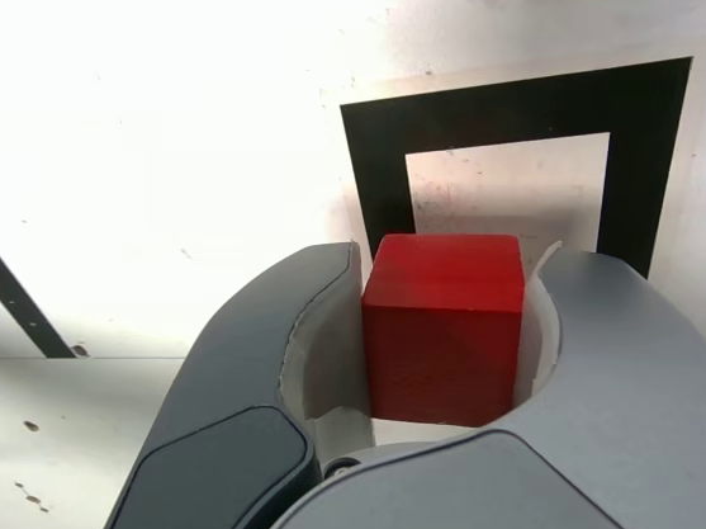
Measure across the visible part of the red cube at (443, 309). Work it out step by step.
True size ≈ 5.0 cm
Edge pixels: (443, 234), (443, 423)
Apparent size = 423 - 234 = 189 px
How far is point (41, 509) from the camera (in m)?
0.40
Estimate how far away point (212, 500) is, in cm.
6.3
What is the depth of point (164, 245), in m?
0.20
